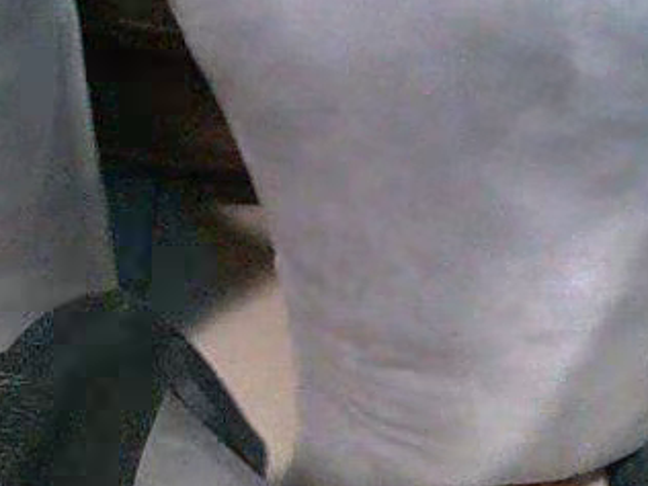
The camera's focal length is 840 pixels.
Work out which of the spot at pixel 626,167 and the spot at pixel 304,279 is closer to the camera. Comparing the spot at pixel 626,167 with the spot at pixel 304,279, the nearer to the camera is the spot at pixel 626,167.
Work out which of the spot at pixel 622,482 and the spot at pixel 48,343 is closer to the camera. Comparing the spot at pixel 622,482 with the spot at pixel 48,343, the nearer to the camera is the spot at pixel 48,343.
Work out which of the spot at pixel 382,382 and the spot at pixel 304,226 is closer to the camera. Comparing the spot at pixel 382,382 with the spot at pixel 304,226, the nearer to the camera is the spot at pixel 304,226.
